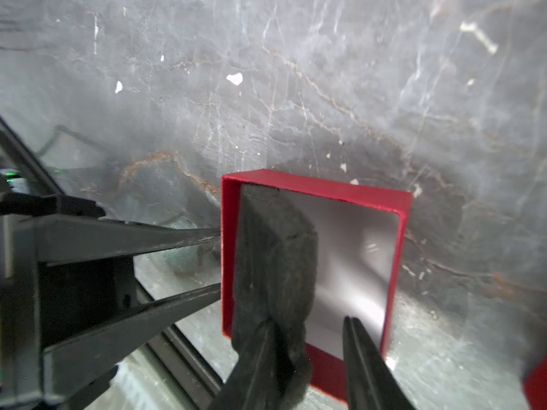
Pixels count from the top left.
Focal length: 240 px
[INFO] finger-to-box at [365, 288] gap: 3.9 cm
